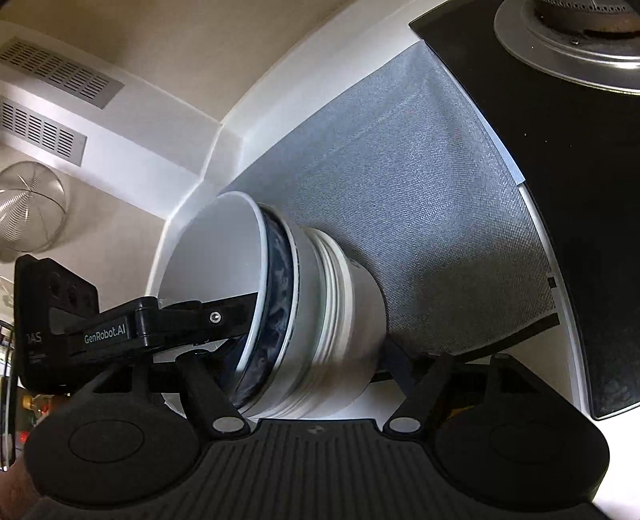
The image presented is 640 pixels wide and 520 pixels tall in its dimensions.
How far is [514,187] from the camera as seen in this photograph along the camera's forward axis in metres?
0.132

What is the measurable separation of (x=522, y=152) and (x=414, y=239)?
0.088m

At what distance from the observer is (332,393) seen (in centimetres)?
12.8

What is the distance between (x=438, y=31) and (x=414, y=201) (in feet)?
0.719

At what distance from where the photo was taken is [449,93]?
0.181 m

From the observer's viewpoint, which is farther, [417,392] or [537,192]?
[537,192]

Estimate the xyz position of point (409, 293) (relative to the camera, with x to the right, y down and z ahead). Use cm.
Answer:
(5.1, 1.5, 16.5)

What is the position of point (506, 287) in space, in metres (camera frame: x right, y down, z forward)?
(0.090, 0.010, 0.124)

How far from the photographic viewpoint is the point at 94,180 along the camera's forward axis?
399 millimetres

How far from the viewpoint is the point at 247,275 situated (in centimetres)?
17.2

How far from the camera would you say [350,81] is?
311 mm

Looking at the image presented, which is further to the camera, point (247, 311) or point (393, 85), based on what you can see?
point (393, 85)

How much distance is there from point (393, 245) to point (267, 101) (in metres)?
0.405

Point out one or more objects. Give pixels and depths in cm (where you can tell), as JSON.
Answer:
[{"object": "wire strainer", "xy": [28, 208]}, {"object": "white bowl", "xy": [216, 248], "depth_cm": 16.4}]

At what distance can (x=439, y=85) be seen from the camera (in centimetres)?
19.2

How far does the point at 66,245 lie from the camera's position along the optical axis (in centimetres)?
35.0

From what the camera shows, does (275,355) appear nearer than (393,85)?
Yes

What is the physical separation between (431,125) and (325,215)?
0.113m
